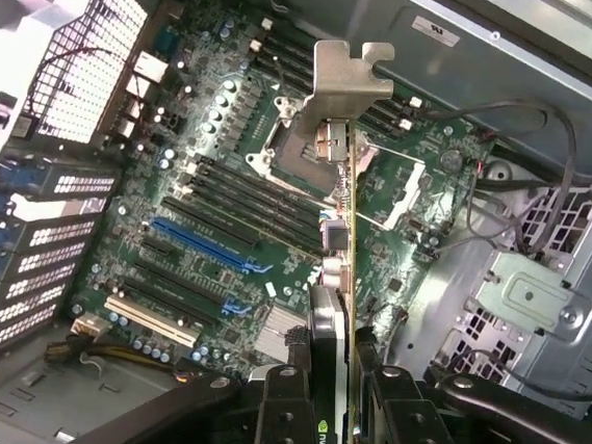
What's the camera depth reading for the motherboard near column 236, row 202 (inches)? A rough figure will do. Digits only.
14

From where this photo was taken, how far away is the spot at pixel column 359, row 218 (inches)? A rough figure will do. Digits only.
15

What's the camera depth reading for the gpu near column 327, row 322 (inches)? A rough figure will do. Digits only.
6

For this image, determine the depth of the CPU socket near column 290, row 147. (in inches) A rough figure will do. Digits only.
14

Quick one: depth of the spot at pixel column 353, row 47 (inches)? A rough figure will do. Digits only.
13

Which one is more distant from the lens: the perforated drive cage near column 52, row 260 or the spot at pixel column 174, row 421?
perforated drive cage near column 52, row 260

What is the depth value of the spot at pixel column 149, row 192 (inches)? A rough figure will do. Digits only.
15

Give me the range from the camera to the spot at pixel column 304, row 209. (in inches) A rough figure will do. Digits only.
14

